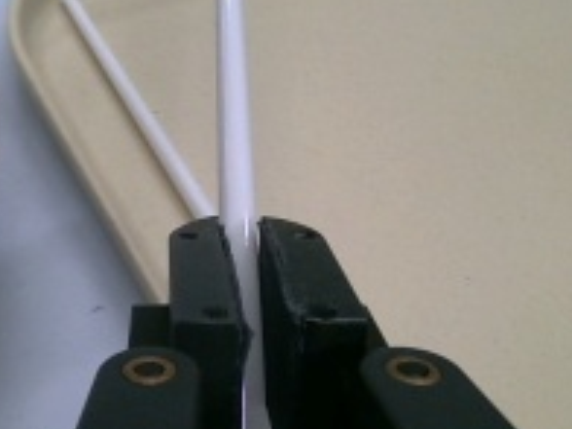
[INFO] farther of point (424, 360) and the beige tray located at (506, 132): beige tray located at (506, 132)
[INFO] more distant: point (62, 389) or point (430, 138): point (430, 138)
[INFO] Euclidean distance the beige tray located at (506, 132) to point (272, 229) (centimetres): 14.2
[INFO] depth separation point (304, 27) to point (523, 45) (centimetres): 3.4
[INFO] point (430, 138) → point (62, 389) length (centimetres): 13.4
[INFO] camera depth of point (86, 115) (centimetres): 16.6
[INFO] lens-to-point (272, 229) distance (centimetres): 10.0
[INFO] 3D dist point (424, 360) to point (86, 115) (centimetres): 12.1
